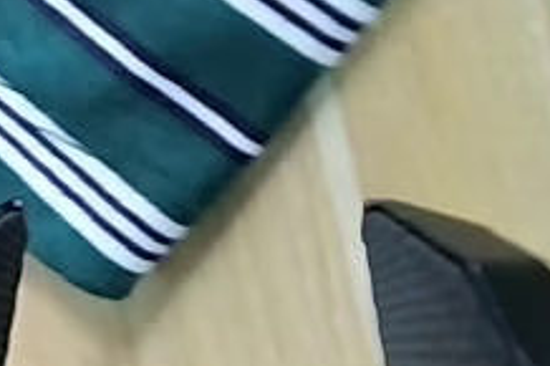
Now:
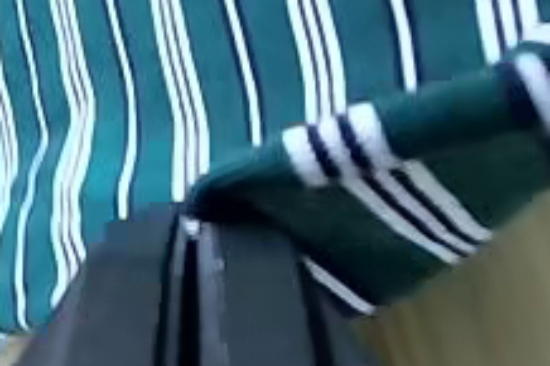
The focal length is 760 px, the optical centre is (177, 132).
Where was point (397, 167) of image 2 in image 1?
moved
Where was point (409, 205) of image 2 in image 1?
moved
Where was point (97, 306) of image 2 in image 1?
on the gripper
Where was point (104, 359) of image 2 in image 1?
on the gripper
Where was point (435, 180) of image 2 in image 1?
moved
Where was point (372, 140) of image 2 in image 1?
moved
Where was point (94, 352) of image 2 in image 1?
on the gripper
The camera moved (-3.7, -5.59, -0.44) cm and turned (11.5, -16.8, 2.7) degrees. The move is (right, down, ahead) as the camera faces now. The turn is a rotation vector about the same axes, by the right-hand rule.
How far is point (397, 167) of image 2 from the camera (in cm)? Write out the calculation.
Same point in image 1: it moved, so can't triangulate
Depth by eye ≈ 8.1 cm
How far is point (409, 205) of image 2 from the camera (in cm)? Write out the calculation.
Same point in image 1: it moved, so can't triangulate
Depth by eye ≈ 8.5 cm
